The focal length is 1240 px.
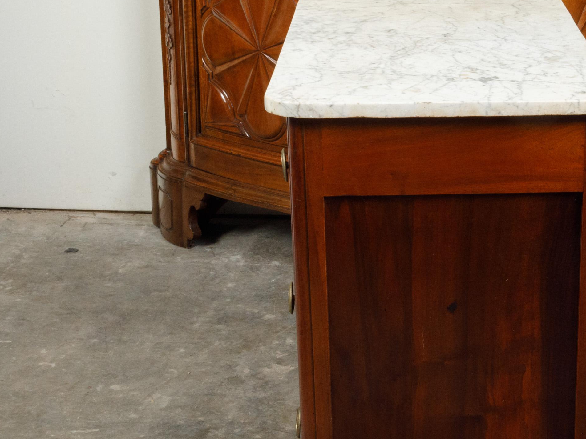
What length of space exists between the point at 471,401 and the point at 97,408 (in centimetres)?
118

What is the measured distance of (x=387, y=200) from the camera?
172cm

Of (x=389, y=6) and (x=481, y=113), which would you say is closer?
(x=481, y=113)

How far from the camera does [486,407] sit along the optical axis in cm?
183

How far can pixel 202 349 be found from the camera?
3.04 m

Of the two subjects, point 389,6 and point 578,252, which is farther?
point 389,6

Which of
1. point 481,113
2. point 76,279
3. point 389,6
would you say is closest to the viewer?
point 481,113

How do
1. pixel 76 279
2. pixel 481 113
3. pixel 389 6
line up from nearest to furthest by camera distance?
1. pixel 481 113
2. pixel 389 6
3. pixel 76 279

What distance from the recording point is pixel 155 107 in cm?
391

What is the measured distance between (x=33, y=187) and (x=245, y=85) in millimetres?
1017

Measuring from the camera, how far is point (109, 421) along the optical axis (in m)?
2.71

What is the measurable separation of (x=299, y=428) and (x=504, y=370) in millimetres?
343

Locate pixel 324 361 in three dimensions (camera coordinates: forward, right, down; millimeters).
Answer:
(1797, 46, 207)

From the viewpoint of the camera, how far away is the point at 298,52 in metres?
1.85

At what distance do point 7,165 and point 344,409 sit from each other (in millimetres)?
2455

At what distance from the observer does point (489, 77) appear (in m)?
1.71

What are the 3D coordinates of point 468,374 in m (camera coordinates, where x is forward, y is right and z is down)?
(1.81, 0.26, 0.23)

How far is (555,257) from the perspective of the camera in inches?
68.4

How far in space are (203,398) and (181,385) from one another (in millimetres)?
86

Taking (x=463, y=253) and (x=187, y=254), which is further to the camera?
(x=187, y=254)

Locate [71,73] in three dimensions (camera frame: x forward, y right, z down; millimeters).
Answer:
(3913, -675, -444)

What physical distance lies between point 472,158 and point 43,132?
254 cm

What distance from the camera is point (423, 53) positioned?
1832mm
